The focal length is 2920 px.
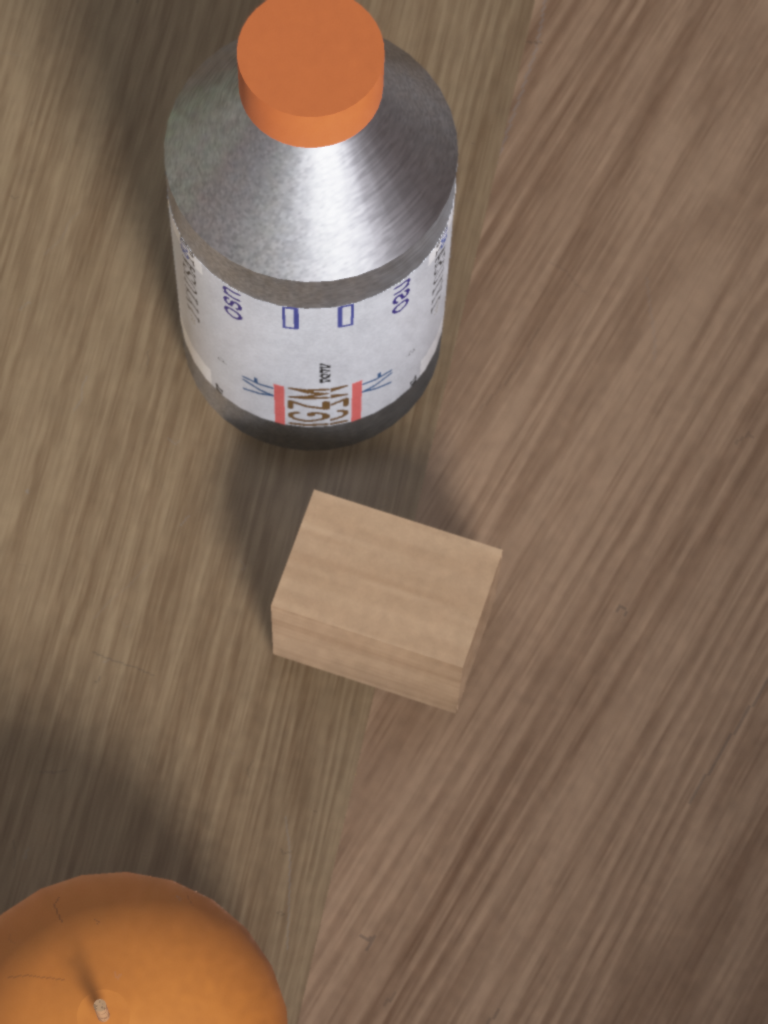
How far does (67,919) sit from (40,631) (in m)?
0.11

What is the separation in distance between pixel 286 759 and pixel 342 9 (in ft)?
0.59

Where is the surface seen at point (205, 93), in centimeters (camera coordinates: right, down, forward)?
(-3.8, -8.9, 62.2)

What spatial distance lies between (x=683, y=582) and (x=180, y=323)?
0.14 meters

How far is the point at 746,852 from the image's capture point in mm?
672

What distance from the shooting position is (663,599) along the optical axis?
0.69 metres

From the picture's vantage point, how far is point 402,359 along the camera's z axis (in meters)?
0.68

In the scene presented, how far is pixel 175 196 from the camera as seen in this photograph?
62.5 centimetres

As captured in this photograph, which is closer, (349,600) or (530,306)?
(349,600)

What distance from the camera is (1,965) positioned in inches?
23.51

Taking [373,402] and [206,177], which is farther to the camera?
[373,402]

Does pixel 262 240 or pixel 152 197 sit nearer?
pixel 262 240

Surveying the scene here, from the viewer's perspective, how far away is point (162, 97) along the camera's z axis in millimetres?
741

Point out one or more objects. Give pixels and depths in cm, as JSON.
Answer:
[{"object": "block", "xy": [384, 601], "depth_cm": 65.6}]

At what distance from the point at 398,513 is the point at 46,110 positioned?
0.461 feet

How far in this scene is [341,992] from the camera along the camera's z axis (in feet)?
2.16

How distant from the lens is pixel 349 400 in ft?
2.23

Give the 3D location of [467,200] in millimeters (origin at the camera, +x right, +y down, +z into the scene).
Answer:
(21, -78, 732)
